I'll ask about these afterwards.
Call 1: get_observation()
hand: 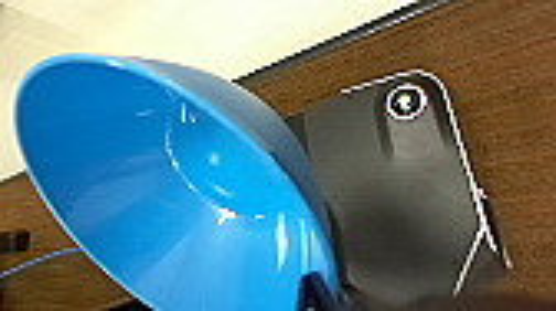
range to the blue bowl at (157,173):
20.2 cm
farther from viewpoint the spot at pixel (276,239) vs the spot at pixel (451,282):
the spot at pixel (451,282)
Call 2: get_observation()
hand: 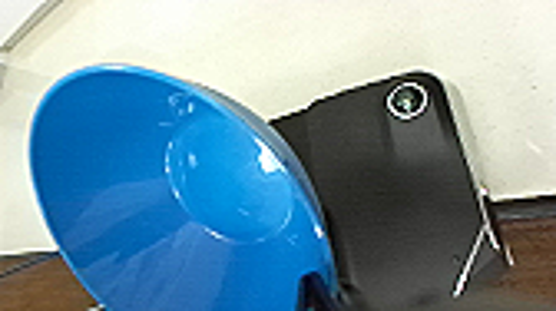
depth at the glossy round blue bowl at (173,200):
20.3 cm
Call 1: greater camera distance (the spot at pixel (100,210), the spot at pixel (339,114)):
the spot at pixel (339,114)
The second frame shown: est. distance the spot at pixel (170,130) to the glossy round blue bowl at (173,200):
4.9 cm
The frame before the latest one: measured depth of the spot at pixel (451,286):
38.5 cm
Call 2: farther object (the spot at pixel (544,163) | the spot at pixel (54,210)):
the spot at pixel (544,163)
